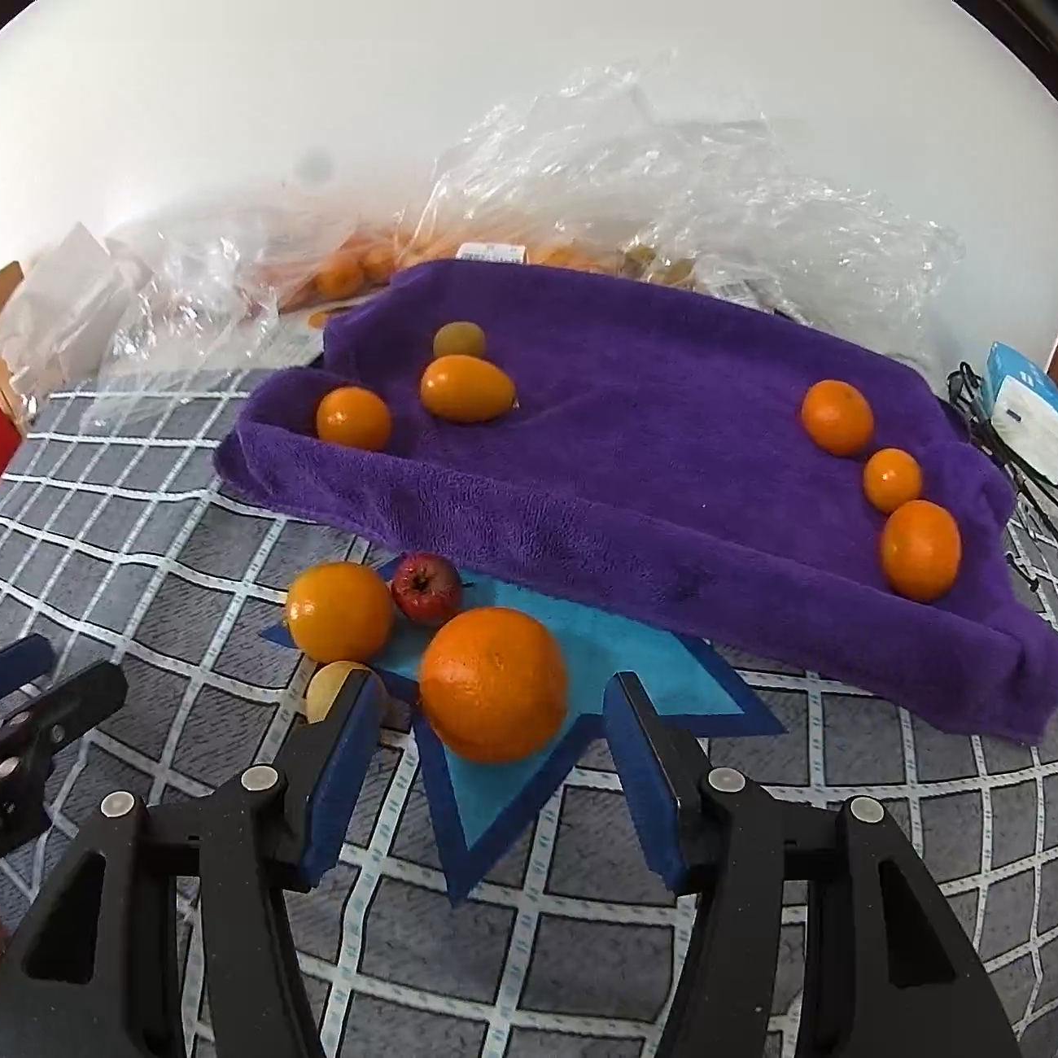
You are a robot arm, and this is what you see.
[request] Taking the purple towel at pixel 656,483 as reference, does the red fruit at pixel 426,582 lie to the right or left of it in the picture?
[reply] Left.
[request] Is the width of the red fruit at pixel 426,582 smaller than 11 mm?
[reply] No.
